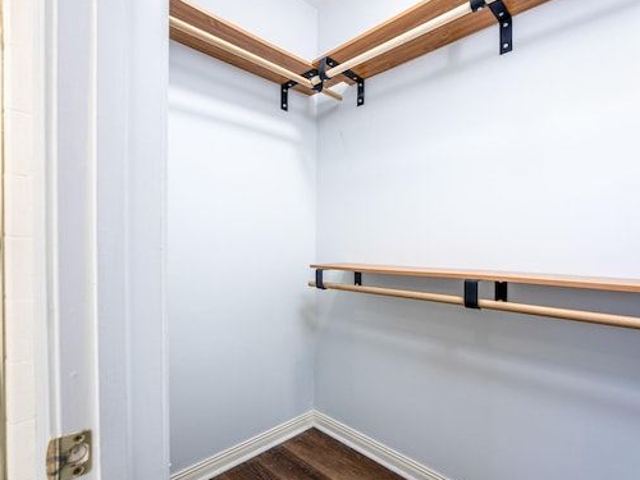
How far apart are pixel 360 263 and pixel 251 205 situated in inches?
24.2

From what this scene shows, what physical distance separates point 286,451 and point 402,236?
4.10ft

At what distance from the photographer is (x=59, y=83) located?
42cm

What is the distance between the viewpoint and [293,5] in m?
1.83

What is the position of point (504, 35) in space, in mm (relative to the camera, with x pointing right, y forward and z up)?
(681, 1165, 748)

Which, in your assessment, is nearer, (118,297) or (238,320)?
(118,297)

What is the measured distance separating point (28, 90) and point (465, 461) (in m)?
1.65

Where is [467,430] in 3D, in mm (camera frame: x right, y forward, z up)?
(602, 1262, -774)

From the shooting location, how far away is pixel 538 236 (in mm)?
1088

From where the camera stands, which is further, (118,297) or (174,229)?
(174,229)

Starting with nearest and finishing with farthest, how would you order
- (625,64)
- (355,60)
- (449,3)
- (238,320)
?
1. (625,64)
2. (449,3)
3. (355,60)
4. (238,320)

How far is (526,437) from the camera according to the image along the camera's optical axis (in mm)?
1101

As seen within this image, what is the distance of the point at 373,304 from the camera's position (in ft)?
5.29

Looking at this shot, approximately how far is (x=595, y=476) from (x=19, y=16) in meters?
1.70

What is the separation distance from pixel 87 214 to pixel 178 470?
1.49 m

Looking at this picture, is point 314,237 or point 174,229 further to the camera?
point 314,237

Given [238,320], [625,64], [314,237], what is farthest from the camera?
[314,237]

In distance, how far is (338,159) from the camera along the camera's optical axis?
71.3 inches

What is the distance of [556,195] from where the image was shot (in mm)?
1047

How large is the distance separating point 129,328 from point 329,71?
1418 mm

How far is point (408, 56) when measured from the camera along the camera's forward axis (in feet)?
4.74

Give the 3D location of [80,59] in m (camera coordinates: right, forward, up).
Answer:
(-0.28, 0.43, 0.21)

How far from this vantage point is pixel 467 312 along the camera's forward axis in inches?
49.7
